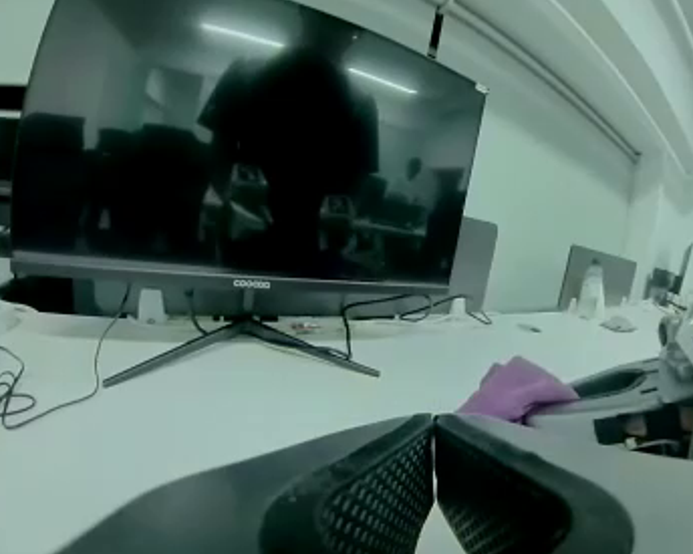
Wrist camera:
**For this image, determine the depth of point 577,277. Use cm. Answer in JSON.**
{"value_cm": 84.9}

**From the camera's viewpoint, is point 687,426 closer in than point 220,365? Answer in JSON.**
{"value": true}

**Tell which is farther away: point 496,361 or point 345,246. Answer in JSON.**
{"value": "point 496,361"}

